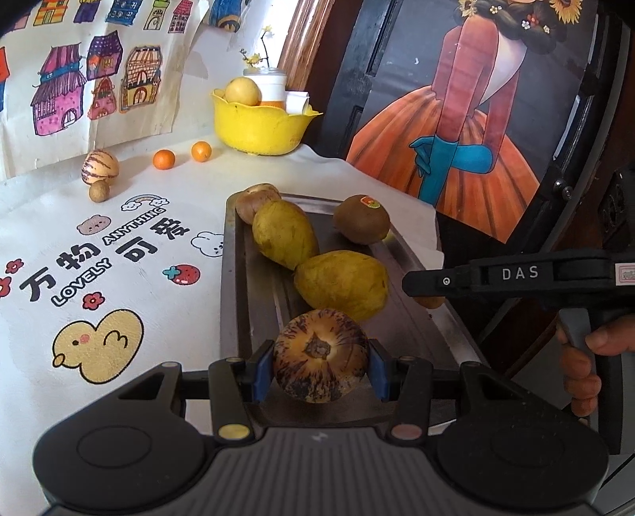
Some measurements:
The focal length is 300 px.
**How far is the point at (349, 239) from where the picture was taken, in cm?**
In this image, the depth of the point at (349, 239) is roughly 32.4 cm.

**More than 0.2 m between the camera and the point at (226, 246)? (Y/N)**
Y

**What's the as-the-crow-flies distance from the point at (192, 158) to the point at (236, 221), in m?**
The distance separating the point at (192, 158) and the point at (236, 221) is roughly 0.226 m.

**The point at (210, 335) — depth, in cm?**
From the lens, the point at (210, 335) is about 18.7 cm away.

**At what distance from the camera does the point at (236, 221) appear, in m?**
The distance between the lens and the point at (236, 221) is 0.287 m.

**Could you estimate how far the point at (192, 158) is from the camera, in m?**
The point at (192, 158) sits 0.421 m from the camera.

